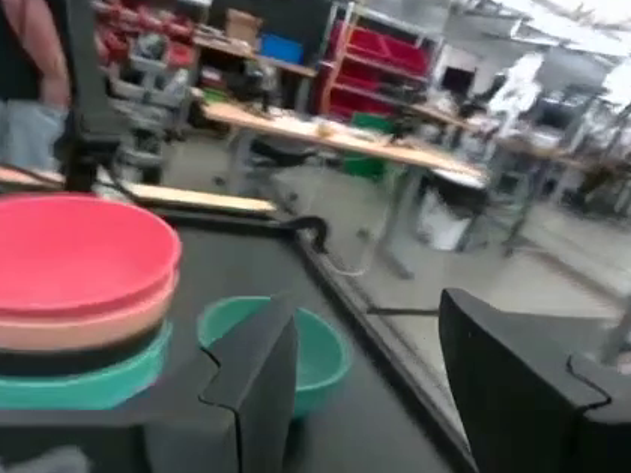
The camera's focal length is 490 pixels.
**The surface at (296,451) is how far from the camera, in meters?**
Roughly 0.455 m.

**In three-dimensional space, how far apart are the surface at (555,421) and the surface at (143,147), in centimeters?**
It's about 236.9 cm.

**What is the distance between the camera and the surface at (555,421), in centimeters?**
Maybe 6.3 cm.

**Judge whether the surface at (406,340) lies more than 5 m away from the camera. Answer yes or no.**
No.

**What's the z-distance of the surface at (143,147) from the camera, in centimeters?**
It's roughly 224.0 cm from the lens.

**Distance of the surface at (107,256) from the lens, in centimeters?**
The surface at (107,256) sits about 36.5 cm away.

